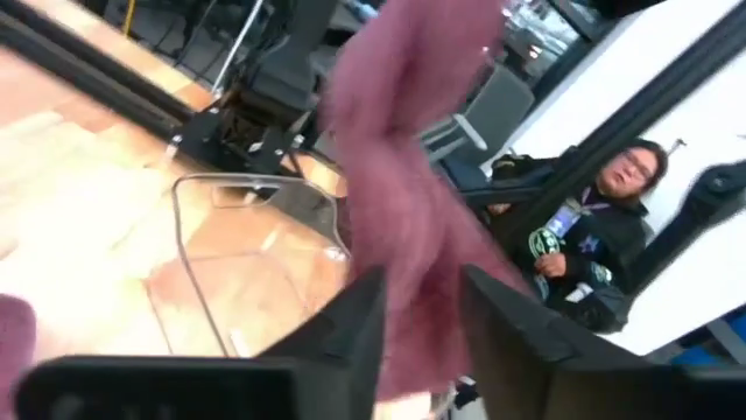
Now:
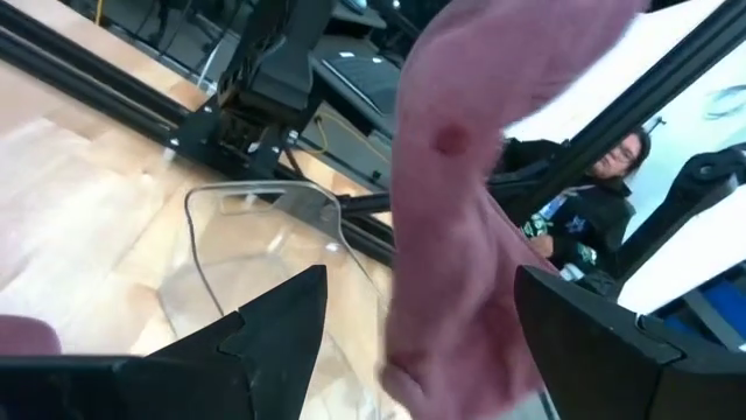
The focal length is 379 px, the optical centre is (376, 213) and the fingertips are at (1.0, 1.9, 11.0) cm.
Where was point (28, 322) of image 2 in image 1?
[10, 300]
